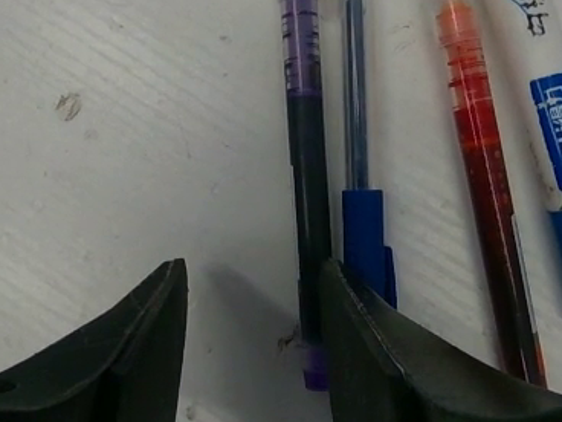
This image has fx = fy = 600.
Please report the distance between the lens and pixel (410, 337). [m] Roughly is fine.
0.10 m.
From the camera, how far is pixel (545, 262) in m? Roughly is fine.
0.16 m.
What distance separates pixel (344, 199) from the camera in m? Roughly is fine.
0.16 m.
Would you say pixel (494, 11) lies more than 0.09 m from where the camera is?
Yes.
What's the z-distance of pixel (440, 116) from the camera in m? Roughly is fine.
0.16 m.
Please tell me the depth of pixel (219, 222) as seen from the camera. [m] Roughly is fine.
0.16 m.
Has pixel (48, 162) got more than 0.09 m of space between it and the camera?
Yes.
